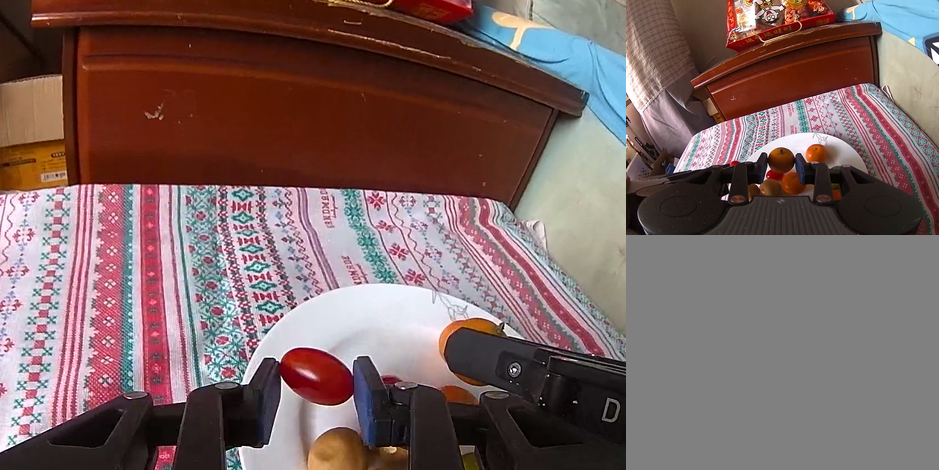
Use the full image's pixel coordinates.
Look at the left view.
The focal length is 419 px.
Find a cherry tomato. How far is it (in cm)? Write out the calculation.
Location: (317, 376)
Opposite edges: (305, 399), (329, 354)
Size in the image = √((329 − 305)² + (399 − 354)²) = 51 px
Physical size ≈ 1.8 cm
Depth = focal length × physical size / size in the image = 419 × 1.8 / 51 = 14.8 cm
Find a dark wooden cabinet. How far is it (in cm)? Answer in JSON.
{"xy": [298, 105], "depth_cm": 29.8}
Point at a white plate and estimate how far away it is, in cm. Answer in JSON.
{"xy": [374, 313], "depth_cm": 25.4}
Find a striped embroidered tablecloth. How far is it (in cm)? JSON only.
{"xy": [96, 271], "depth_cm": 23.6}
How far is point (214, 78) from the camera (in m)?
0.267
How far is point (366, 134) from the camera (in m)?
0.330
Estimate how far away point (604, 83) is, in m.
0.317
